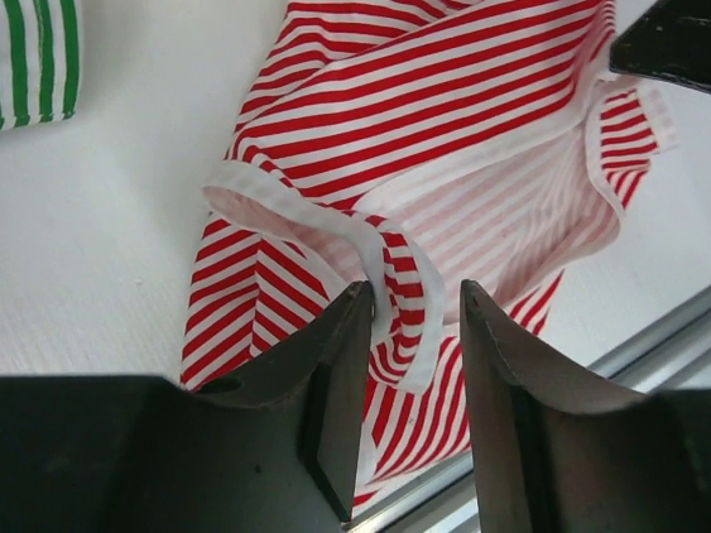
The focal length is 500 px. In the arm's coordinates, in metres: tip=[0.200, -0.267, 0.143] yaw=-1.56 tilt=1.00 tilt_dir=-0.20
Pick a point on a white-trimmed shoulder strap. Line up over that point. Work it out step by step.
White-trimmed shoulder strap: at (404, 307)
Going straight down, the gripper lands at: (412, 294)
Gap right in the image ~ -0.001 m
Gap up in the image ~ -0.005 m
Image right, in the arm's axes = (cos(yaw), sin(yaw)) = (cos(-1.56), sin(-1.56)) = (0.011, -1.000)
Image up, in the arm's axes = (-sin(yaw), cos(yaw)) = (1.000, 0.011)
Move = gap right * image right + gap up * image up = -0.001 * (0.011, -1.000) + (-0.005) * (1.000, 0.011) = (-0.005, 0.001) m
New position = tip + move = (0.200, -0.267) + (-0.005, 0.001) = (0.195, -0.266) m
Distance to move = sqrt((-0.005)**2 + 0.001**2) = 0.005 m
Lined up before the move (within 0.02 m)? 0.005 < 0.02, so yes
